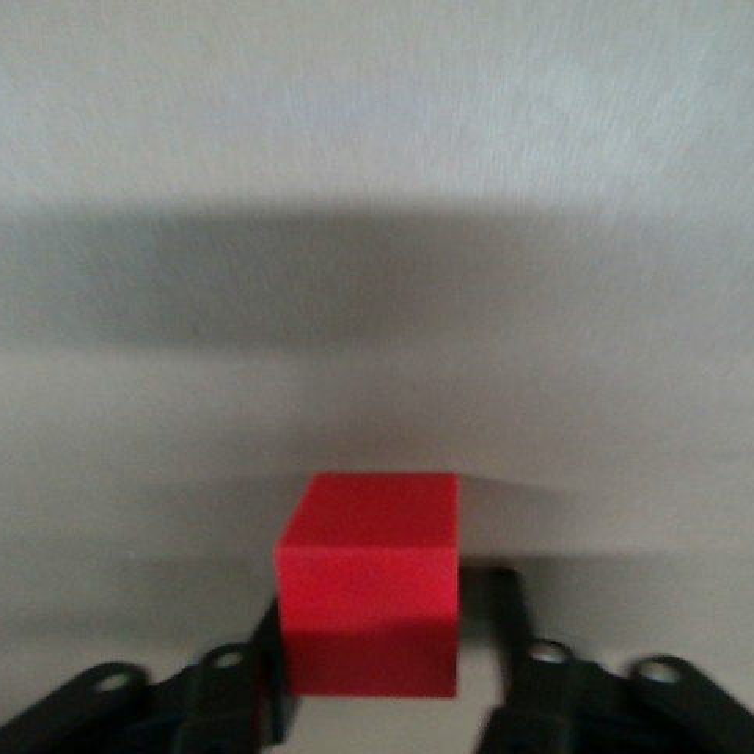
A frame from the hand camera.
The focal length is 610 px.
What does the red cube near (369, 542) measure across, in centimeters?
About 3.4 centimeters, judging by the image.
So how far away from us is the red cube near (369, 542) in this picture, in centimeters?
11.5 centimeters.
